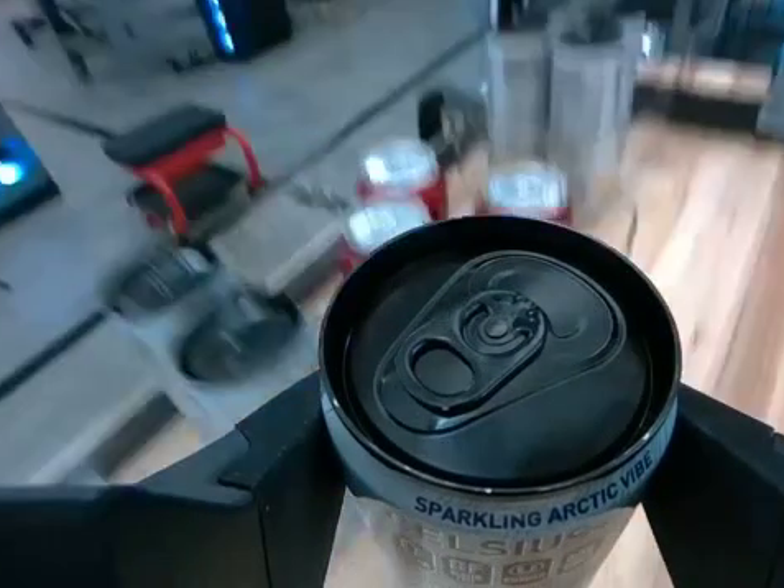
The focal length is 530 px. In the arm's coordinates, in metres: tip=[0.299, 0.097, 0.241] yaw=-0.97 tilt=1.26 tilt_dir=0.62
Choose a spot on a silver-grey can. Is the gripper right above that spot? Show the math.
Silver-grey can: at (497, 383)
Spot straight below the gripper: (489, 390)
Gap right in the image ≈ 0.001 m
Gap up in the image ≈ -0.019 m
Image right, in the arm's axes = (cos(yaw), sin(yaw)) = (cos(-0.97), sin(-0.97)) = (0.565, -0.825)
Image up, in the arm's axes = (-sin(yaw), cos(yaw)) = (0.825, 0.565)
Move = gap right · image right + gap up · image up = 0.001 · (0.565, -0.825) + (-0.019) · (0.825, 0.565) = (-0.015, -0.012) m
Target = tip + move = (0.299, 0.097) + (-0.015, -0.012) = (0.284, 0.085) m
Distance to move = √((-0.015)² + (-0.012)²) = 0.019 m
Lined up (within 0.02 m)? 0.019 < 0.02, so yes
